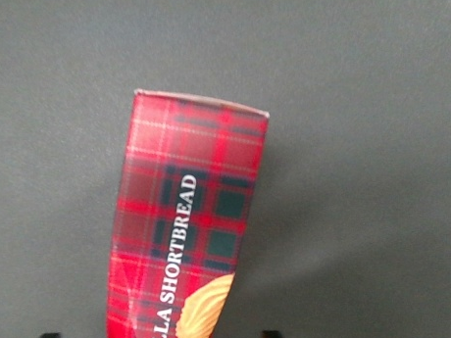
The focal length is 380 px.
What's the distance from the claw tips to the tartan box at (182,269), in centimeters? No need to be exact. Digits only. Not visible? Then just say 'N/A'.
Answer: 5
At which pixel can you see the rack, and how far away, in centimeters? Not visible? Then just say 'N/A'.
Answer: N/A
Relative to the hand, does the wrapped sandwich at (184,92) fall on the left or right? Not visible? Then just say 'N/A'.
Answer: N/A
